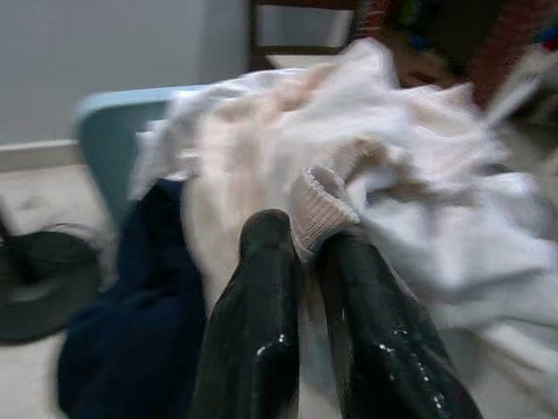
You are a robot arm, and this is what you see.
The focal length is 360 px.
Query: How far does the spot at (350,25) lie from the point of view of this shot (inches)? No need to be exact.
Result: Looks like 44 inches.
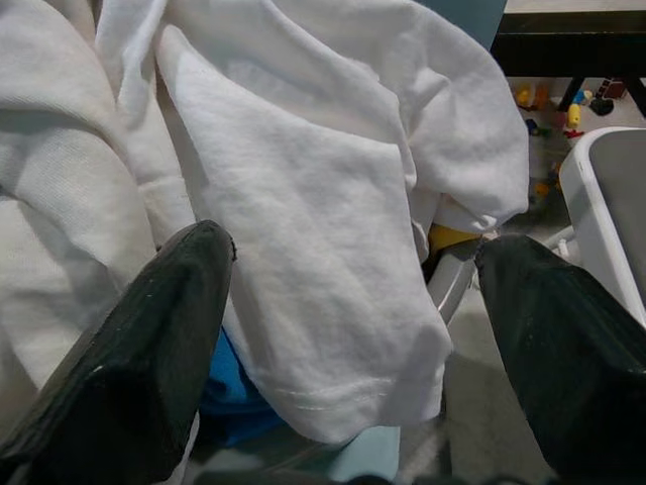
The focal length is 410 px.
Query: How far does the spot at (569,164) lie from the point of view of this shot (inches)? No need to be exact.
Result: Looks like 18 inches.
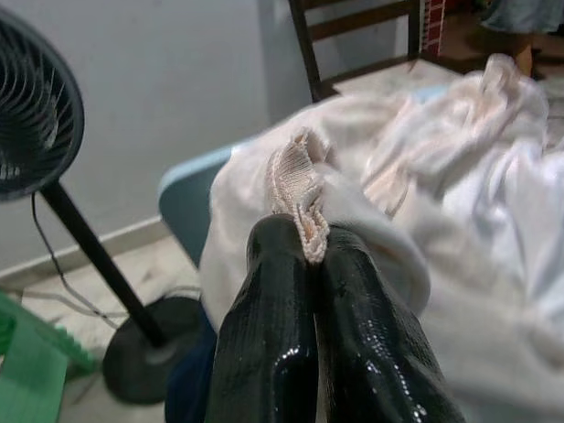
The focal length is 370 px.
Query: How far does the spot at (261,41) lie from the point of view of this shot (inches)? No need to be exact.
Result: Looks like 41 inches.
